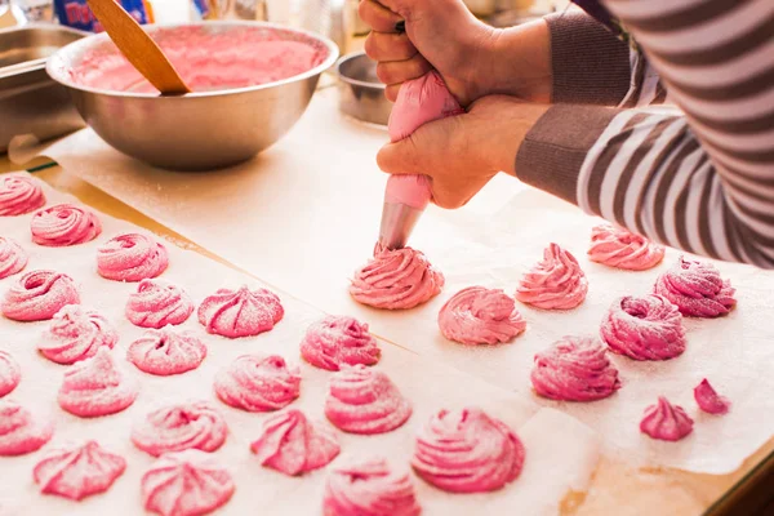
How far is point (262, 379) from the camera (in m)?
0.792
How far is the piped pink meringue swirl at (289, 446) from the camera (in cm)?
74.9
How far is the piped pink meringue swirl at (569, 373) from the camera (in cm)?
79.5
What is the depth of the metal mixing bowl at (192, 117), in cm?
103.7
